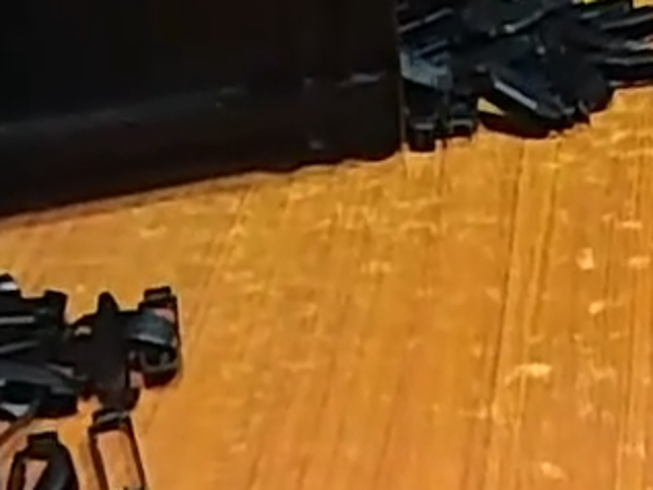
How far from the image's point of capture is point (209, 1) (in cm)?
59.9

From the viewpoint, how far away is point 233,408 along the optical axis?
534mm

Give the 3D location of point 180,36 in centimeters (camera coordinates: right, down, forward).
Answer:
(-6.9, -9.8, 61.4)

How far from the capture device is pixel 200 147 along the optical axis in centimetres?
63.2

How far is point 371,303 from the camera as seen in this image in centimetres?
57.2

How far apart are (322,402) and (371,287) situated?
2.61 inches

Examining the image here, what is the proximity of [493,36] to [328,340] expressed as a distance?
0.672ft

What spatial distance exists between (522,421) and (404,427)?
0.047 metres

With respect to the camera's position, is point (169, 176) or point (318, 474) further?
point (169, 176)

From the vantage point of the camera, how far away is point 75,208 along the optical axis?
25.29 inches

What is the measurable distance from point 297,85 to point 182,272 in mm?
105

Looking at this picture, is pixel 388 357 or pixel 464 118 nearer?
pixel 388 357

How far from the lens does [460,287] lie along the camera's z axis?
57.3cm

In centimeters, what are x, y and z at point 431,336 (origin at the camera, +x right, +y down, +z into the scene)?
(4.5, 3.9, 55.3)

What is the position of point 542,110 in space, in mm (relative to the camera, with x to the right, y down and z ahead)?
(108, -68, 642)

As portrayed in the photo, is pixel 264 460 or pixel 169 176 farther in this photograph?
pixel 169 176

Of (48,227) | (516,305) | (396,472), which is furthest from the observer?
(48,227)

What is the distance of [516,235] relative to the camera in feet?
1.953

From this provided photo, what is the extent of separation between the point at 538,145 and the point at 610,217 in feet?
0.206

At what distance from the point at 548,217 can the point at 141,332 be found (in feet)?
0.638

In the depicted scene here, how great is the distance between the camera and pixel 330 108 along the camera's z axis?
2.062ft

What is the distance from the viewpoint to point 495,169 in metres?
0.632

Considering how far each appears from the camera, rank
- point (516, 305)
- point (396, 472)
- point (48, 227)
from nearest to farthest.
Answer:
1. point (396, 472)
2. point (516, 305)
3. point (48, 227)
